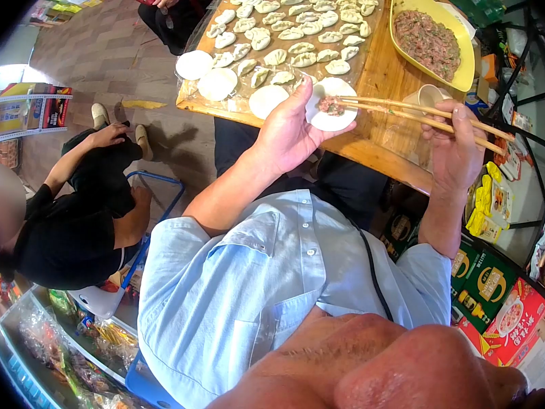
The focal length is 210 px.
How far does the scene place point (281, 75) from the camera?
13.88 inches

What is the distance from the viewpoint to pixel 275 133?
247 mm

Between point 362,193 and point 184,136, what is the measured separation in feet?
3.200

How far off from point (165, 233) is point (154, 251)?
38mm

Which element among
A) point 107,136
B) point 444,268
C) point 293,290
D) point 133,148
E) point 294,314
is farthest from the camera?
point 133,148

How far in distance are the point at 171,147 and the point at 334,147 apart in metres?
1.015

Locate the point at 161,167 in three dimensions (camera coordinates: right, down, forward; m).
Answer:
(-0.670, -0.225, 1.121)

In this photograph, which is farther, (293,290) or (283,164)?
(283,164)

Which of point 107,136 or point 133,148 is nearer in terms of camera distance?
point 107,136

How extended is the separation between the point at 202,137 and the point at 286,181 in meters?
0.721

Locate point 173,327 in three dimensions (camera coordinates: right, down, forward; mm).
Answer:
(-102, 123, 169)

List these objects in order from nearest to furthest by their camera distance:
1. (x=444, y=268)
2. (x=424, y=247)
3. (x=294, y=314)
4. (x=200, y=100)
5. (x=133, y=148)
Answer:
1. (x=294, y=314)
2. (x=444, y=268)
3. (x=424, y=247)
4. (x=200, y=100)
5. (x=133, y=148)

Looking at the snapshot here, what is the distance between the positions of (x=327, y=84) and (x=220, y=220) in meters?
0.270

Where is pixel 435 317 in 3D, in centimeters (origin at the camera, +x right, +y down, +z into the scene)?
(22.1, 15.4, 18.8)

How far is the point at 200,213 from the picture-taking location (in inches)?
13.35

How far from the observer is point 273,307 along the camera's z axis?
6.62 inches

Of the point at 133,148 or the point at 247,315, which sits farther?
the point at 133,148

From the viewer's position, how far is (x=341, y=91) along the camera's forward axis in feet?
0.829

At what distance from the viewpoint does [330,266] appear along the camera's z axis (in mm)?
245

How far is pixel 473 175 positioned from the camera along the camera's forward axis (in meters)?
0.159

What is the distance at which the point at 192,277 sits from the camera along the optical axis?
22.8 centimetres

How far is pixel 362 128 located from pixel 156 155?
3.780 feet

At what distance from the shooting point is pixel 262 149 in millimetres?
264
